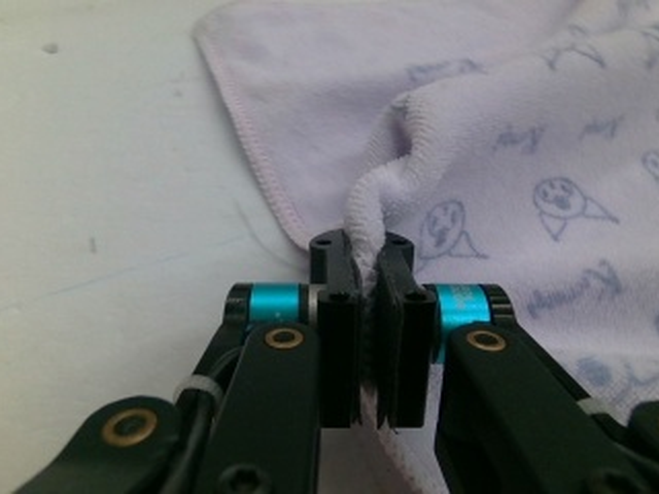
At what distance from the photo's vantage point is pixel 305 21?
0.198m

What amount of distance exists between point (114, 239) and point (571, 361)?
0.122 m

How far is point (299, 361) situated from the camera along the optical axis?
66 mm

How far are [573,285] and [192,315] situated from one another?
0.100 metres

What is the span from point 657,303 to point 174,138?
0.153 meters

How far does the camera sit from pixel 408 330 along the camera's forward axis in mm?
77

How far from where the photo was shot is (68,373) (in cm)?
10.3

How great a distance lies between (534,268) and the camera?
122 millimetres

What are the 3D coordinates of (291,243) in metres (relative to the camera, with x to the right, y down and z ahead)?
(-0.011, -0.001, 0.131)

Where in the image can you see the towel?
[536, 132]

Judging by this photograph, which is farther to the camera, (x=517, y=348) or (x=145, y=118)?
(x=145, y=118)

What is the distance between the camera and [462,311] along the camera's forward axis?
8.0 cm

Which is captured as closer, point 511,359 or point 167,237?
point 511,359

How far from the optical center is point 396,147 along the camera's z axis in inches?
5.55

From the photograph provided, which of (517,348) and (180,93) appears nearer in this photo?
(517,348)

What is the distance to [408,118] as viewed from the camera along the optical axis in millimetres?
133

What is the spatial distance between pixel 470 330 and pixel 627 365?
5.6 centimetres

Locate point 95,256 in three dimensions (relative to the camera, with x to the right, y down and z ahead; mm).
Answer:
(-65, 3, 122)
